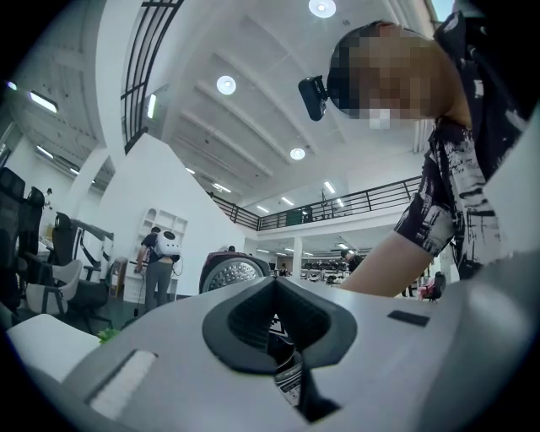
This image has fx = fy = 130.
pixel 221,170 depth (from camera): 7.296 meters
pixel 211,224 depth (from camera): 3.431 meters
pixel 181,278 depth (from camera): 2.509 meters
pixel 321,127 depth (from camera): 4.419 meters
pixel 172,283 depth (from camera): 2.115 meters
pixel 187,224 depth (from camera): 2.875 meters
